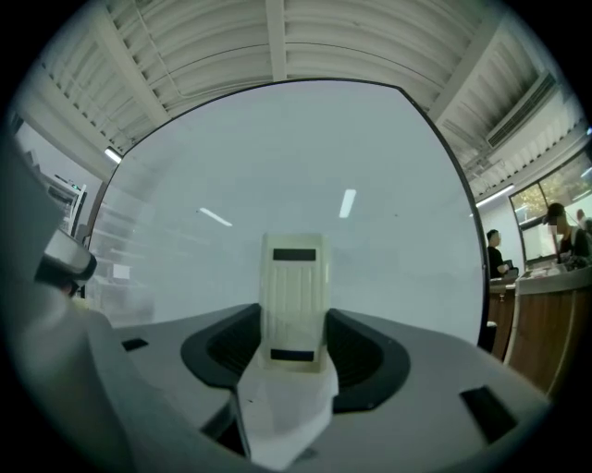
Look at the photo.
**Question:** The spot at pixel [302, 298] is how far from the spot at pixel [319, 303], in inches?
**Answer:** ~0.5 in

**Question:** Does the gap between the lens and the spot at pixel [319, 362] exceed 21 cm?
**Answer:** no

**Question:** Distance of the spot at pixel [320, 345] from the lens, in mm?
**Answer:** ~91 mm

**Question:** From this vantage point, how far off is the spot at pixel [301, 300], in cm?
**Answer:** ~9.7 cm

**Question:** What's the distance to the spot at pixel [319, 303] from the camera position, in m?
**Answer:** ~0.096 m

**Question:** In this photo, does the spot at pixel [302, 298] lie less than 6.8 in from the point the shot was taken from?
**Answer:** yes

